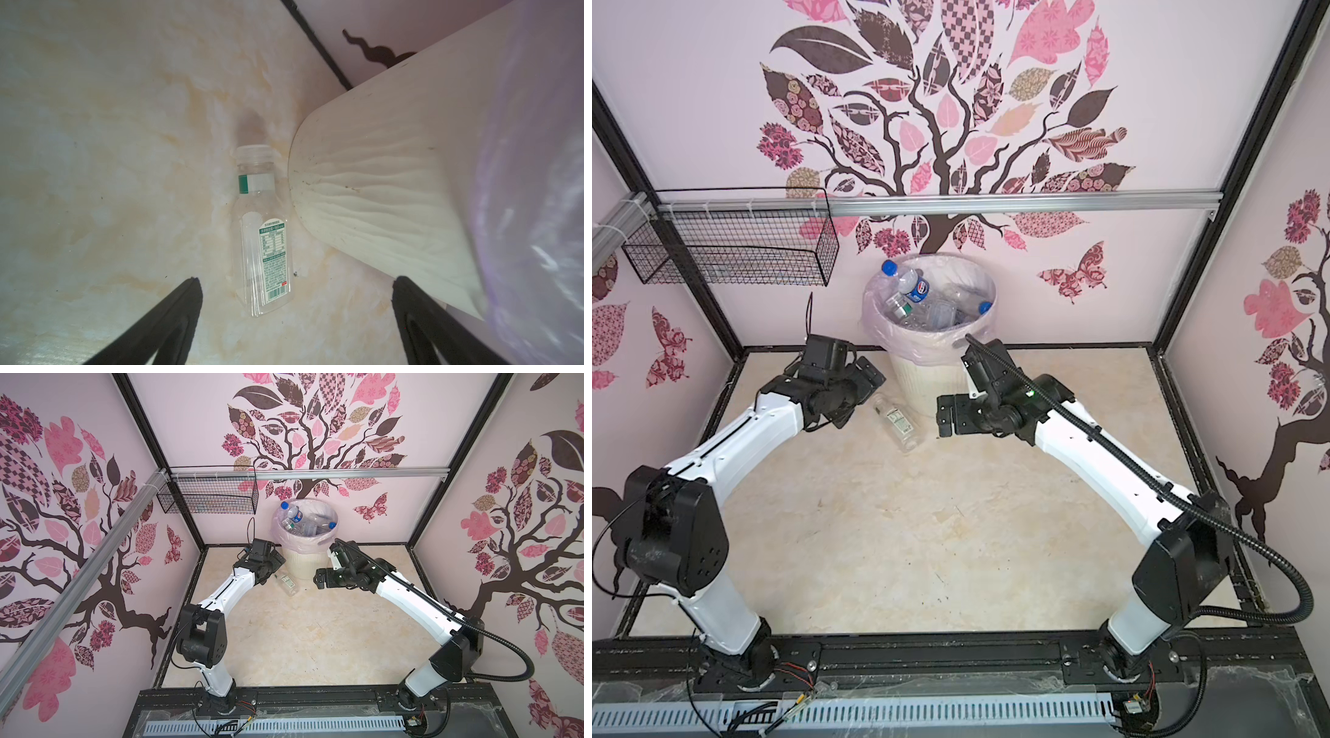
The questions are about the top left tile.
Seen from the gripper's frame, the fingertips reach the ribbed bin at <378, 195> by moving 6.8 centimeters right, 0.1 centimeters up and 7.5 centimeters forward.
